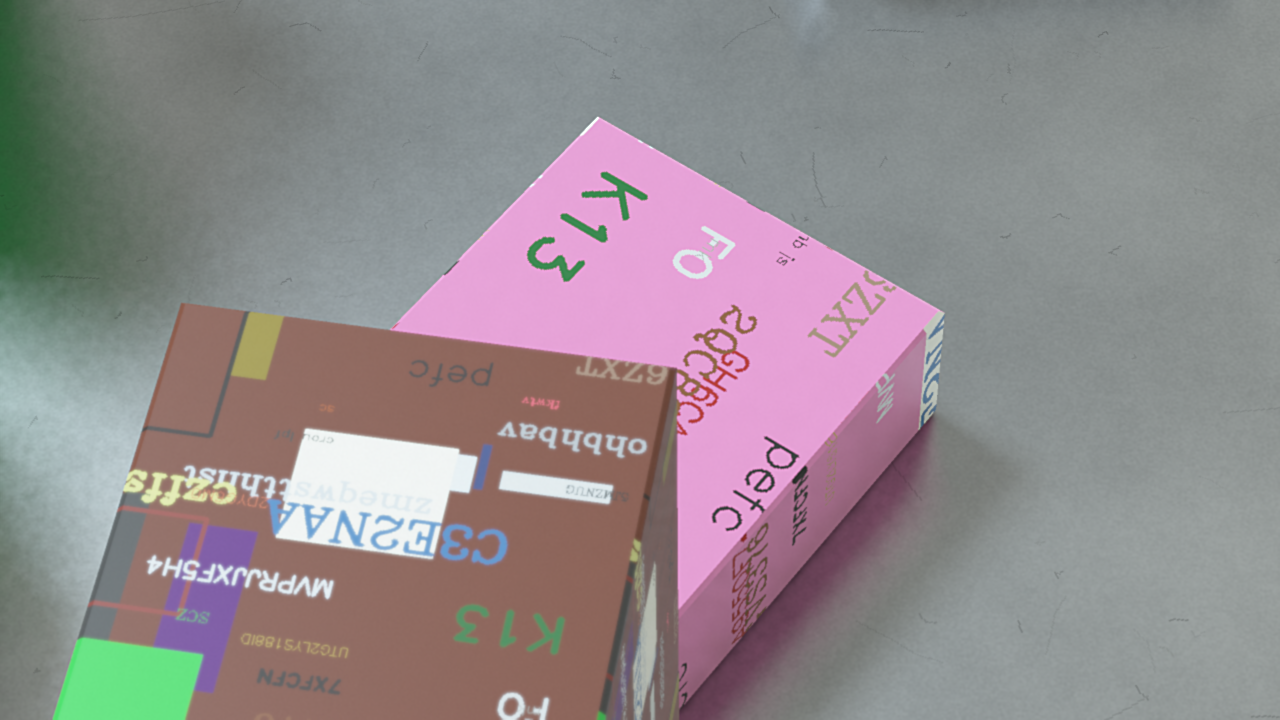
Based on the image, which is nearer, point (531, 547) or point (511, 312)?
point (531, 547)

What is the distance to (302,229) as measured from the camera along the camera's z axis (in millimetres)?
685

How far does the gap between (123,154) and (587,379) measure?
0.254 meters

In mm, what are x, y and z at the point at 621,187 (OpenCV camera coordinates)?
(-3, -31, 651)

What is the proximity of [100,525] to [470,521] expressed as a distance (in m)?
0.210

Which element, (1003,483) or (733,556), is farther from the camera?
(1003,483)

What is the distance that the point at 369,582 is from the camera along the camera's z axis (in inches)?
17.52

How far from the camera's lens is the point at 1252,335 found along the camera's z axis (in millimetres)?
668

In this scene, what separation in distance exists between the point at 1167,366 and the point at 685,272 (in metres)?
0.092

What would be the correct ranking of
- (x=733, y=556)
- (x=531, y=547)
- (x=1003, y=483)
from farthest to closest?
1. (x=1003, y=483)
2. (x=733, y=556)
3. (x=531, y=547)

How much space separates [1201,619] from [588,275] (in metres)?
0.121

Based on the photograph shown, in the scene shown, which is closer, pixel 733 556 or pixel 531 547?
pixel 531 547

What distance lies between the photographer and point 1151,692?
0.623 metres

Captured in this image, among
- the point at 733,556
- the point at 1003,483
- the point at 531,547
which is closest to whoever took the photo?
the point at 531,547

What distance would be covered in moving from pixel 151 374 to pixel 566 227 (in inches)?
3.23

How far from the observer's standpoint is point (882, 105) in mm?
701

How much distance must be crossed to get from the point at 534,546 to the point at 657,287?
19.4cm

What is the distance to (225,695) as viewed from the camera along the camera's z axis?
0.436 metres

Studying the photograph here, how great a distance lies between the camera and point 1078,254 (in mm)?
679

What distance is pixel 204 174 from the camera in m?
0.693

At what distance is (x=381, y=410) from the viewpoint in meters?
0.460

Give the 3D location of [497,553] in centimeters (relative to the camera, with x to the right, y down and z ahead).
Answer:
(-1.7, 2.4, 44.7)

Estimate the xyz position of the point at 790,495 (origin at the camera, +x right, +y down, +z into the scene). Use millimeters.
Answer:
(25, 23, 614)
